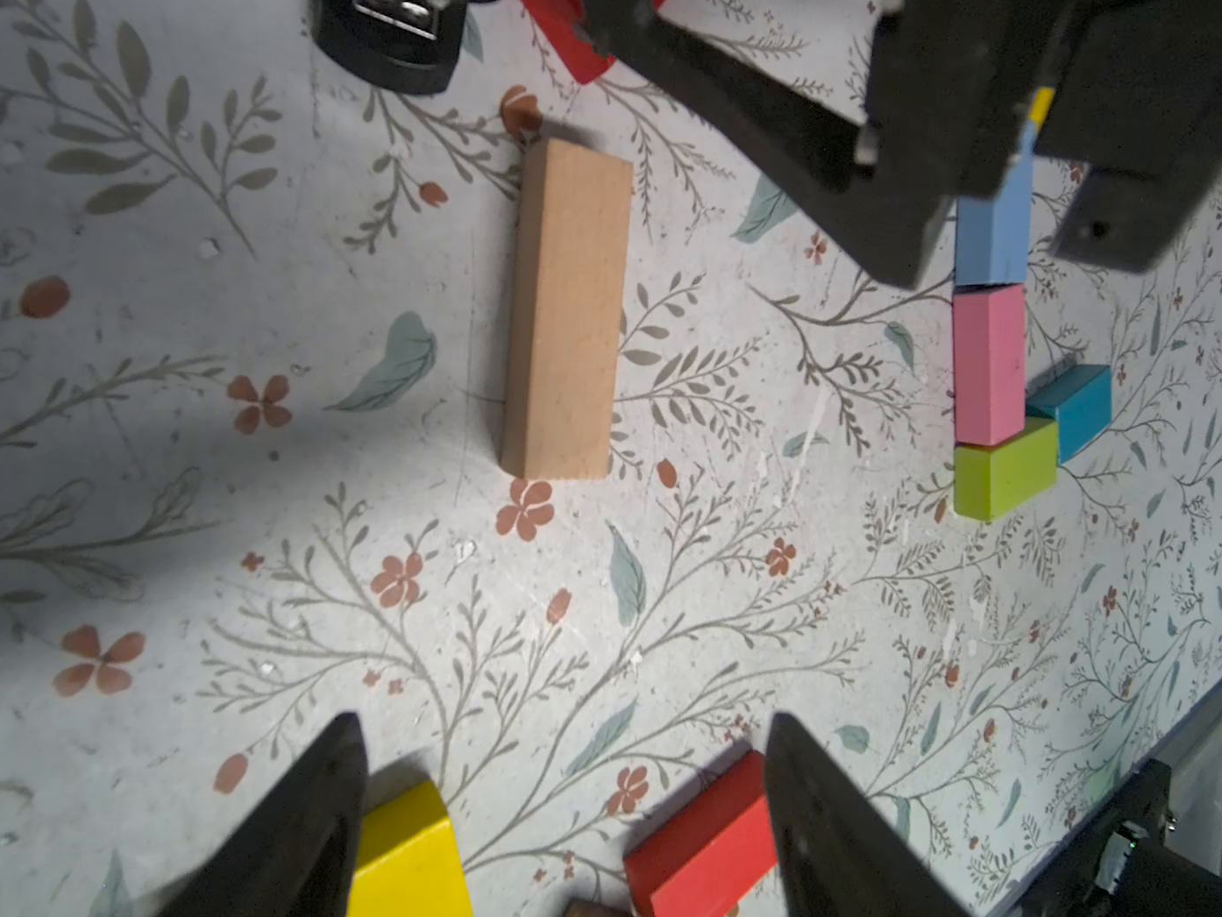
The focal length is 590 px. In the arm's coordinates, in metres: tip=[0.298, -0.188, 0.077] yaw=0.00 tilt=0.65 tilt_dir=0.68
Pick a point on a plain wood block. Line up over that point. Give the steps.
Plain wood block: at (565, 308)
Where the gripper would land: (440, 611)
Error right in the image ≈ 0.027 m
Error up in the image ≈ 0.069 m
Image right, in the arm's axes = (cos(yaw), sin(yaw)) = (cos(0.00), sin(0.00)) = (1.000, 0.000)
Image up, in the arm's axes = (-sin(yaw), cos(yaw)) = (0.000, 1.000)
Move = error right × image right + error up × image up = 0.027 × (1.000, 0.000) + 0.069 × (0.000, 1.000) = (0.027, 0.069) m
New position = tip + move = (0.298, -0.188) + (0.027, 0.069) = (0.325, -0.119) m
Distance to move = √(0.027² + 0.069²) = 0.074 m
Already lined up (within 0.02 m)? 0.074 ≥ 0.02, so no
